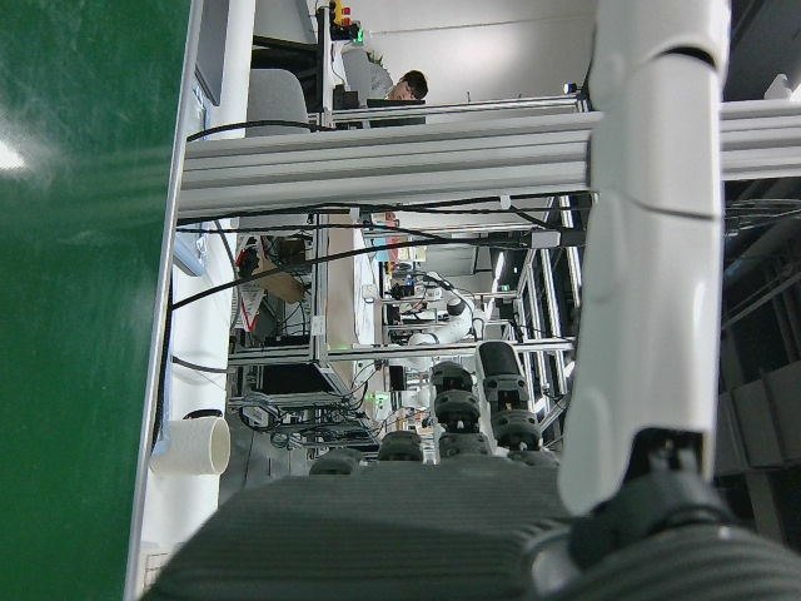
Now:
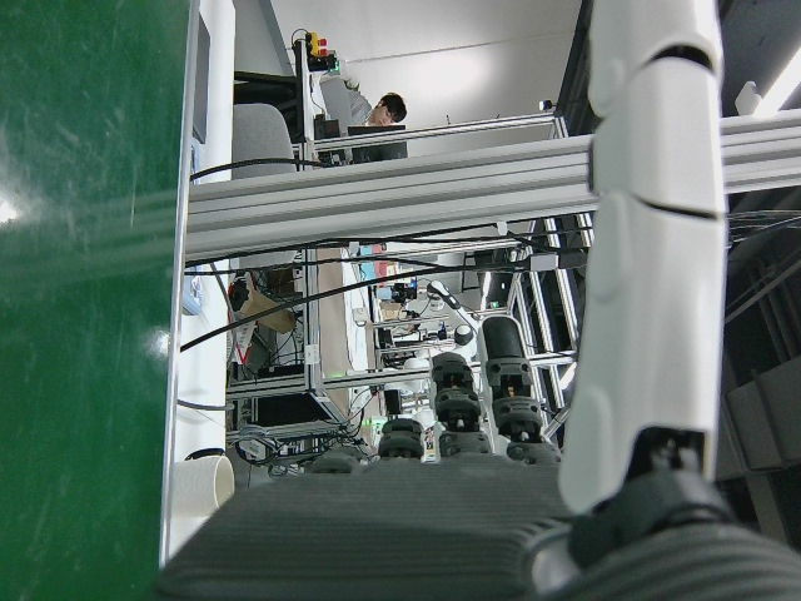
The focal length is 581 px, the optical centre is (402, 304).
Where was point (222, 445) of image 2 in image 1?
[221, 407]
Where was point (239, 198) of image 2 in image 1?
[245, 157]
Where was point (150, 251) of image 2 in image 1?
[143, 198]
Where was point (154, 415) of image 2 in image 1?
[138, 362]
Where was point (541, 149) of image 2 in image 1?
[556, 123]
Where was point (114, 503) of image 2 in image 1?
[91, 445]
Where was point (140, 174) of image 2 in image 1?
[136, 120]
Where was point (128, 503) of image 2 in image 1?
[106, 447]
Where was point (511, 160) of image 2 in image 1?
[521, 133]
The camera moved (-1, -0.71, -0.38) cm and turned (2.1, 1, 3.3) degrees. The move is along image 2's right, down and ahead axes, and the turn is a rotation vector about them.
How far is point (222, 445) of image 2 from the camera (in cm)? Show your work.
In image 1: (221, 407)
Lens distortion: small
With the camera's turn undone = (221, 407) rotated by (-2.1, -1, -3.3) degrees = (215, 440)
Parallax in x = 215 - 222 = -7 px, too small to triangulate
Depth ≈ 106.3 cm
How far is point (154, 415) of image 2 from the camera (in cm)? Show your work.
In image 1: (138, 362)
Lens distortion: small
With the camera's turn undone = (138, 362) rotated by (-2.1, -1, -3.3) degrees = (129, 400)
Parallax in x = 129 - 154 = -25 px
Pixels from centre = 129 - 402 = -273 px
Depth = (focal length · move right - pixels from centre · move ahead) / parallax = (581 · (-1) - (-273) · (-0.38)) / (-25) = (-581 - 103.74) / (-25) = -684.74 / (-25) = 27.4 cm
